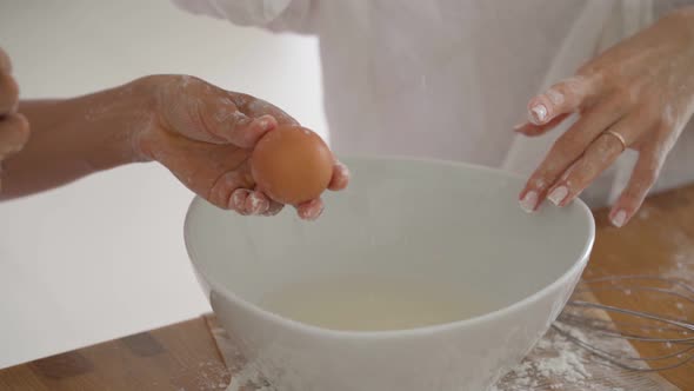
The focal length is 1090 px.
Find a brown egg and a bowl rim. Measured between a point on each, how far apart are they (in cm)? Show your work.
Brown egg: pixel (292, 165), depth ~ 63.4 cm
Bowl rim: pixel (395, 332), depth ~ 53.6 cm
Difference in the image plane ~ 10.2 cm
Depth difference = 63.4 - 53.6 = 9.8 cm
Straight-line distance = sqrt(difference in the image plane**2 + depth difference**2) = sqrt(10.2**2 + 9.8**2) = 14.1 cm
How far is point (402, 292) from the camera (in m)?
0.72
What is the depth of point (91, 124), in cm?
77.0
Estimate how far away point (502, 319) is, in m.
0.55
